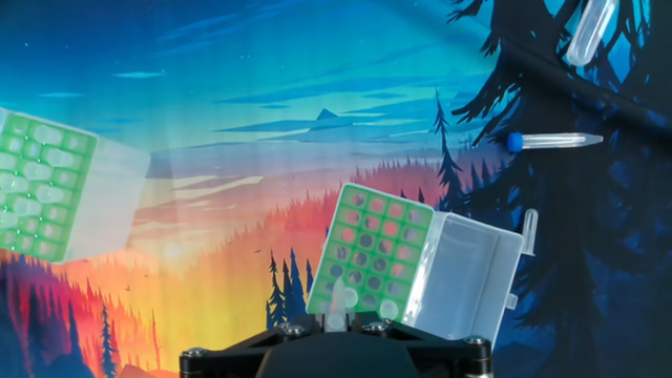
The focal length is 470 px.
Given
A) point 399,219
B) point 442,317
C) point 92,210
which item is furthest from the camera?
point 442,317

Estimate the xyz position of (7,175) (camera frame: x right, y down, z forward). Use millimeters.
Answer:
(-306, -18, 437)

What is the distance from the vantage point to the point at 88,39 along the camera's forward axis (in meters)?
0.581

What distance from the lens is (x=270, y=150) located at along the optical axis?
56.8 cm

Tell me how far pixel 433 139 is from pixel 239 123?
0.759ft

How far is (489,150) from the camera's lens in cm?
55.6

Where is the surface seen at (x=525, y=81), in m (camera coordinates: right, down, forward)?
(0.215, -0.133, 0.553)

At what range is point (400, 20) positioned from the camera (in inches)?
22.25

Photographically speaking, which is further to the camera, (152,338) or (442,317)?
(152,338)

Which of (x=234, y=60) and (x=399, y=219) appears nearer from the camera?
(x=399, y=219)

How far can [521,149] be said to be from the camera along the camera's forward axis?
54.7cm

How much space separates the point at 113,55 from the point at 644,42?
0.628m

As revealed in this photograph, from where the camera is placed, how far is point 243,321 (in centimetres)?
56.3

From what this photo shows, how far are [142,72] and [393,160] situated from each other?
12.65 inches

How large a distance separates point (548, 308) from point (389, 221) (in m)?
0.255

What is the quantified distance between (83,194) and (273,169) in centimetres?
20.3

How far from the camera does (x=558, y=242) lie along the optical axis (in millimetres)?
549

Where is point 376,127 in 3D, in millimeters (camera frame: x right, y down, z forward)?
(43, -81, 563)

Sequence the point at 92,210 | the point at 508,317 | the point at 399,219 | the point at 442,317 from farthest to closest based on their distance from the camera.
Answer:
the point at 508,317, the point at 442,317, the point at 92,210, the point at 399,219

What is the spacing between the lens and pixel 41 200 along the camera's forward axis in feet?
1.433

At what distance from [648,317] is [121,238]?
2.021 feet

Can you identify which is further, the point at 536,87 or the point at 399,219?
the point at 536,87

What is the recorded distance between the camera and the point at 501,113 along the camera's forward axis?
55.6 centimetres
